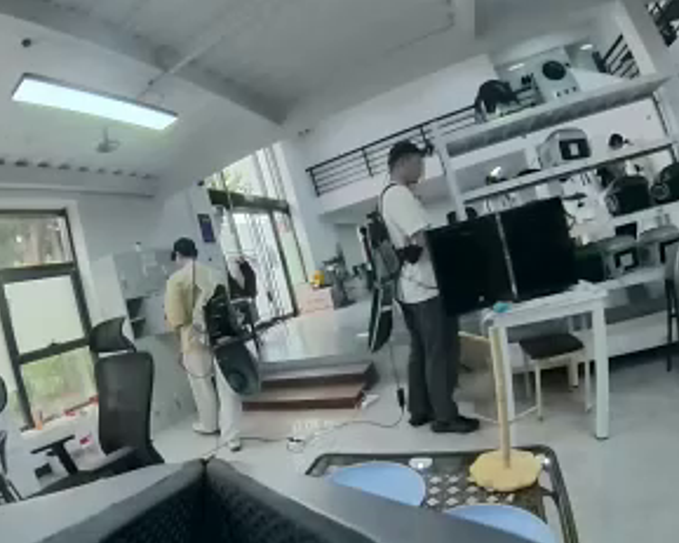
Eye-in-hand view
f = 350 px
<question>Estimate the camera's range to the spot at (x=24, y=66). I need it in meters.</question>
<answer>1.415</answer>
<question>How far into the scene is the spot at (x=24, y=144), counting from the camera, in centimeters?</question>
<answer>207.8</answer>
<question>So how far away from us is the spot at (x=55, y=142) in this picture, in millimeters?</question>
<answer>2278</answer>
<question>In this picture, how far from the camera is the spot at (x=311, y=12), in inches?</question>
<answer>87.4</answer>
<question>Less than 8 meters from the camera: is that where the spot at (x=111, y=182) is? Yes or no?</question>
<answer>yes</answer>
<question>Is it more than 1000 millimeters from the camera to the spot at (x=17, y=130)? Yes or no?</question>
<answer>yes</answer>
